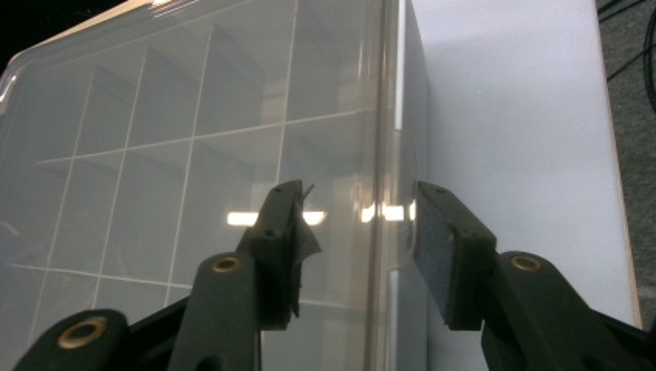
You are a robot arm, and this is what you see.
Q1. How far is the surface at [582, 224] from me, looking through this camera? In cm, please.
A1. 14.0 cm from the camera.

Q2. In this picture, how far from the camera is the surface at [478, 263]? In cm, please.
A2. Roughly 7.3 cm from the viewpoint.

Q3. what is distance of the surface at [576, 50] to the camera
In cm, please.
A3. Approximately 15.3 cm.

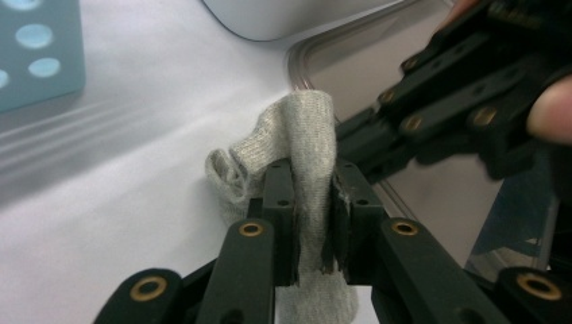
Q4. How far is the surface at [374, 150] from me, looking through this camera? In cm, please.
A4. 11.6 cm from the camera.

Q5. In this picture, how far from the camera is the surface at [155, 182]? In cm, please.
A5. Roughly 12.5 cm from the viewpoint.

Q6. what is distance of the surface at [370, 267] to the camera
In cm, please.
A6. Approximately 7.1 cm.

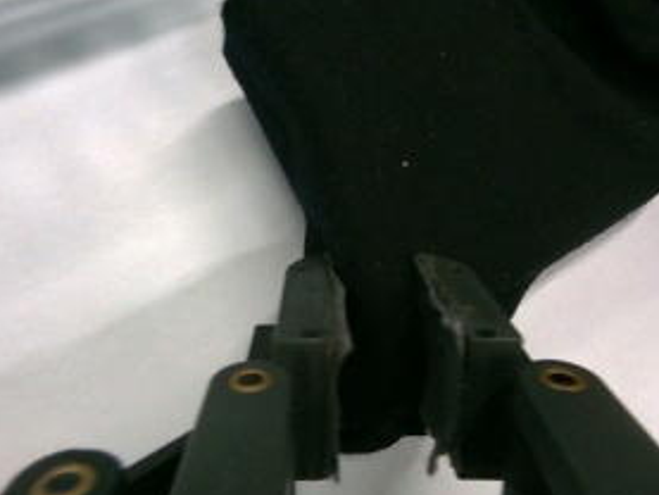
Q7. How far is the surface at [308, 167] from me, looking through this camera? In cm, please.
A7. 9.4 cm from the camera.

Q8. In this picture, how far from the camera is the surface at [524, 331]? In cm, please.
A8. Roughly 13.2 cm from the viewpoint.

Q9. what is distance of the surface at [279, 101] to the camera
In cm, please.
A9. Approximately 9.6 cm.

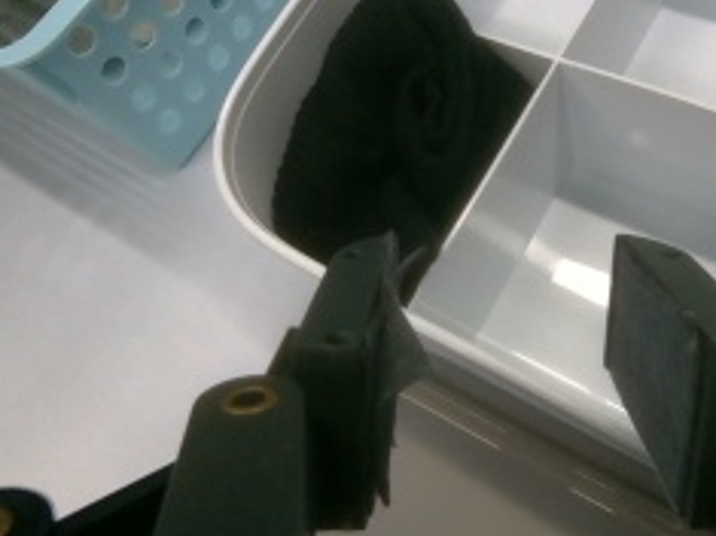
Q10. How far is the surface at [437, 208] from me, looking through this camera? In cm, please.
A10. 15.9 cm from the camera.

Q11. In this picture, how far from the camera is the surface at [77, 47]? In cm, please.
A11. Roughly 20.7 cm from the viewpoint.

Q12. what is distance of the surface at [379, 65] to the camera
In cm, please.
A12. Approximately 16.6 cm.

